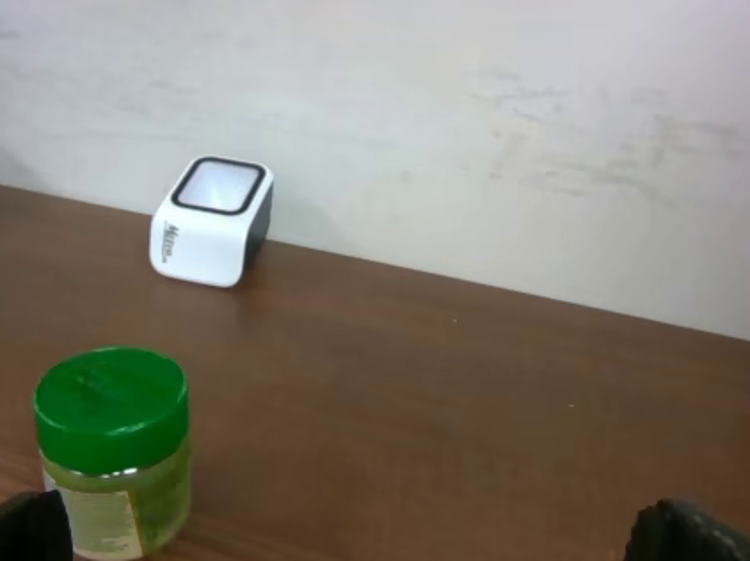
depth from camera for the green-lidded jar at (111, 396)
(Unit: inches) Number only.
10

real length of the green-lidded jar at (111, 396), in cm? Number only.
10

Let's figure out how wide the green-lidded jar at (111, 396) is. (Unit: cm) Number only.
6

